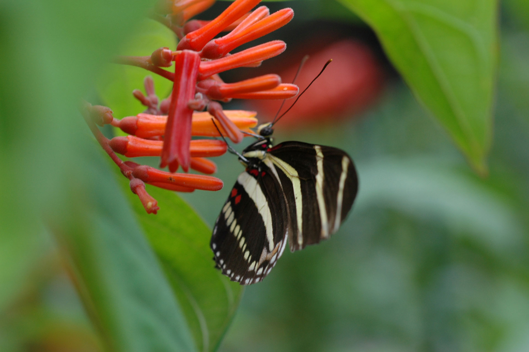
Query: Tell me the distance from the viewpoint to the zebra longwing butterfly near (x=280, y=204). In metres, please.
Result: 0.249 metres.
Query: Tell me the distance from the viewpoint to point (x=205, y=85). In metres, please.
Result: 0.167 metres.
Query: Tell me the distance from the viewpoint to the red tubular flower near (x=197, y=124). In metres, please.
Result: 0.173 metres.
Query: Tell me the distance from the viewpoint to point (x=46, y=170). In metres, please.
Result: 0.097 metres.
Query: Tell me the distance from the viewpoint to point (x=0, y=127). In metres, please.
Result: 0.099 metres.
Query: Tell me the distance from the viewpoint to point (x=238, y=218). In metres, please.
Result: 0.234 metres.
